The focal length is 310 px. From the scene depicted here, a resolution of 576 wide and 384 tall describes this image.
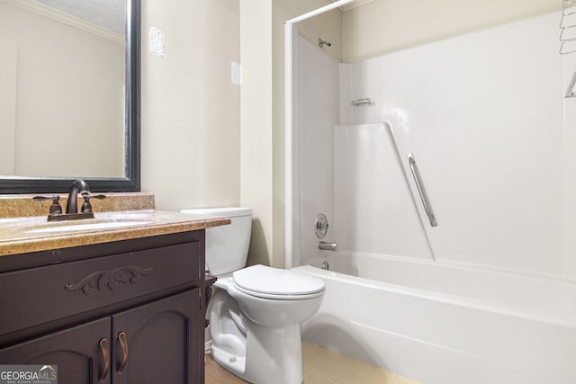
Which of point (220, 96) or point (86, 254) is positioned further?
point (220, 96)

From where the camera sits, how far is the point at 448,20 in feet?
7.25

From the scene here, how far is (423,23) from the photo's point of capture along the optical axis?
2.31 meters

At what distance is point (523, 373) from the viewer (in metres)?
1.24

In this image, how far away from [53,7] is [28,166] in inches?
25.7

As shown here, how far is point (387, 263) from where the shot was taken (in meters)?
2.36

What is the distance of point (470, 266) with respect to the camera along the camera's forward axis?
2070mm

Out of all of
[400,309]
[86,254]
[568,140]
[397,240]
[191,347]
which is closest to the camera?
[86,254]

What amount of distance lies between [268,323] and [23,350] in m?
0.87

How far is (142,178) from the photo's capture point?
1.49m

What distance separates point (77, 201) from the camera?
118cm

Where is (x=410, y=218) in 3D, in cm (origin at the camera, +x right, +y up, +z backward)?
(92, -20, -232)

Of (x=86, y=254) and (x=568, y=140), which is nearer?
(x=86, y=254)

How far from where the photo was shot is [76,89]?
4.26 ft

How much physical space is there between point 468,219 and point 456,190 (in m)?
0.22

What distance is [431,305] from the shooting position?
4.70 feet

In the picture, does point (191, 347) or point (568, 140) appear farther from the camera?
point (568, 140)

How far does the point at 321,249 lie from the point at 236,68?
1374 millimetres

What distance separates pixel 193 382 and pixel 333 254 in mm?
1511

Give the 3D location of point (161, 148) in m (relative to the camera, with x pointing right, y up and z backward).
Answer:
(-0.64, 0.22, -1.56)

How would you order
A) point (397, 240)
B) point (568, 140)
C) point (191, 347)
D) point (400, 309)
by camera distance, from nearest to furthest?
point (191, 347) < point (400, 309) < point (568, 140) < point (397, 240)

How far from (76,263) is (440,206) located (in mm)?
2194

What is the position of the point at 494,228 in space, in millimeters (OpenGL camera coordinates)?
(1358, -243, -2025)
